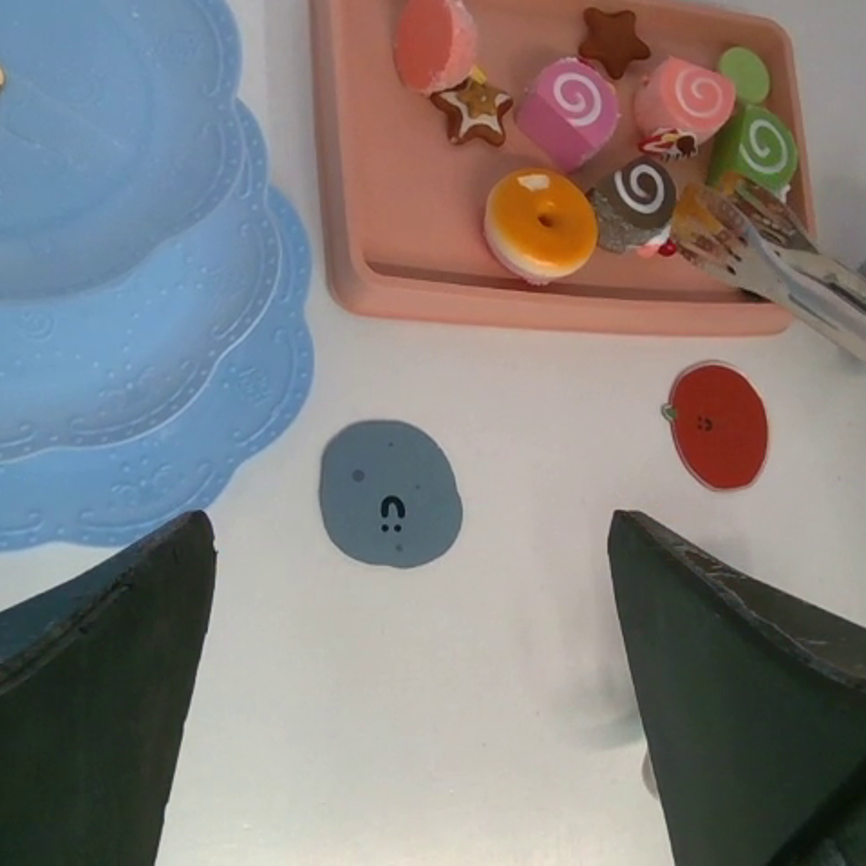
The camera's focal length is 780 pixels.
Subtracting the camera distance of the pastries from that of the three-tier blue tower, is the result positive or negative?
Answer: Negative.
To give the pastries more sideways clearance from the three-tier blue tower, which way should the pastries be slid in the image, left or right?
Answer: Right.
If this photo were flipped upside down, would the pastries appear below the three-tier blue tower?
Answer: Yes.
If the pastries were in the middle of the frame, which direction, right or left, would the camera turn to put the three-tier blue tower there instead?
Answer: Left.
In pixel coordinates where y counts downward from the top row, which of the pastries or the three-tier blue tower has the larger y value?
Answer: The three-tier blue tower.
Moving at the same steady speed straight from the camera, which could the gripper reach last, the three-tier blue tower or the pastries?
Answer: The pastries.
